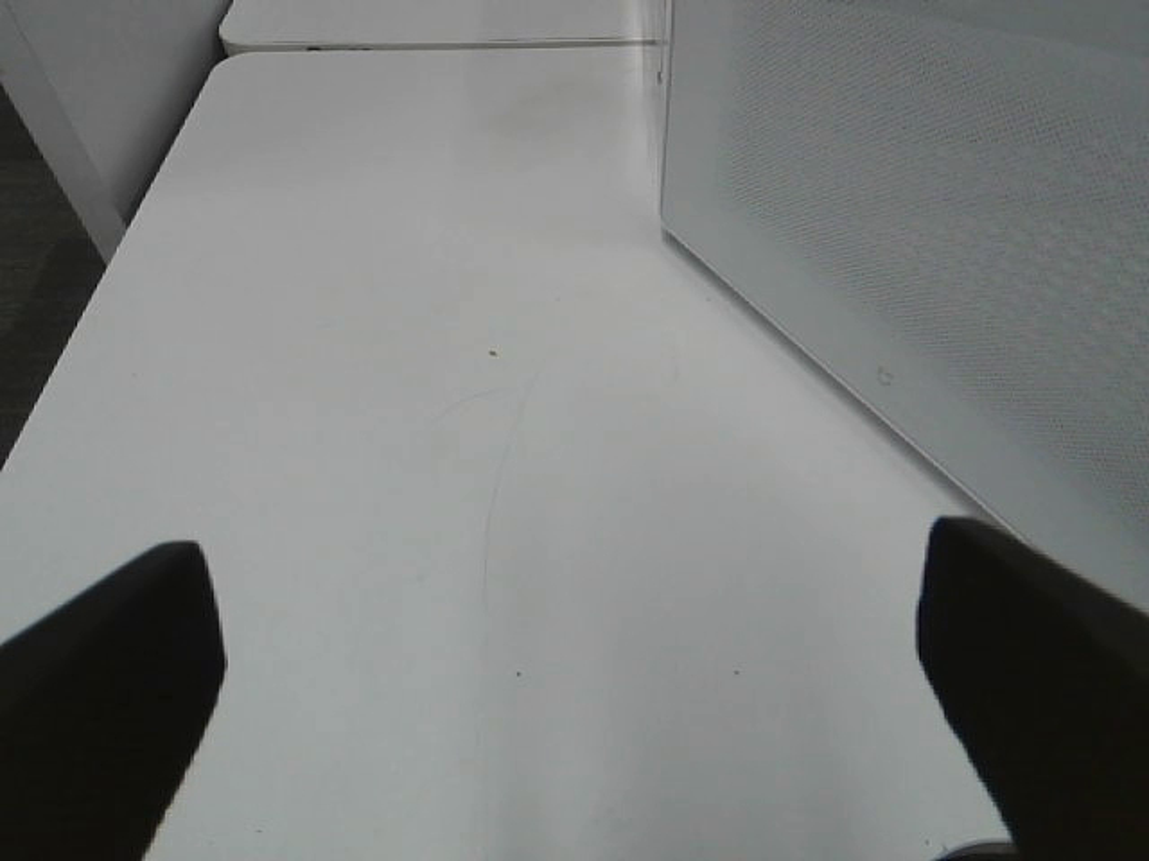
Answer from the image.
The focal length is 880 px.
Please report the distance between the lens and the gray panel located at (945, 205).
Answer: about 34.9 cm
